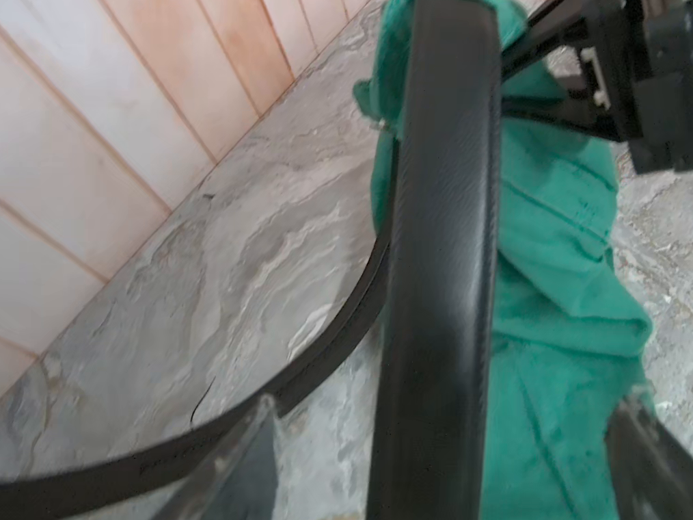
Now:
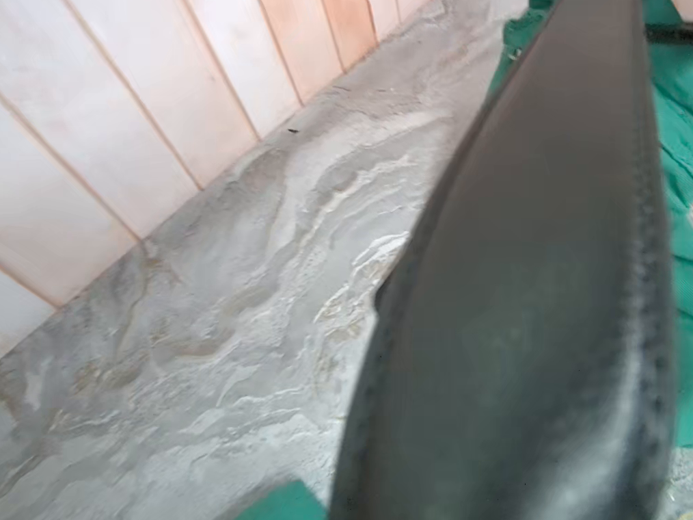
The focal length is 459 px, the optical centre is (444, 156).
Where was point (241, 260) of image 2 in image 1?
[161, 362]
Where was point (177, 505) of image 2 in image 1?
out of view
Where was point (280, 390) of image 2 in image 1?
hidden
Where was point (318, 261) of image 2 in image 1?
[249, 349]
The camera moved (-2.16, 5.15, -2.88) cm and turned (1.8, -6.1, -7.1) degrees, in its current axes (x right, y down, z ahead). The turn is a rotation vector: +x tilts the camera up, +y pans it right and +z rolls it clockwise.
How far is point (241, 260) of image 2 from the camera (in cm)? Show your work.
Match in image 1: (161, 362)
Lens distortion: small, but non-square pixels can throw off triangulation
Depth by eye ≈ 41.3 cm
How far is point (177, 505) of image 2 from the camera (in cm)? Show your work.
Match in image 1: out of view, so can't triangulate
Depth by eye ≈ 30.5 cm
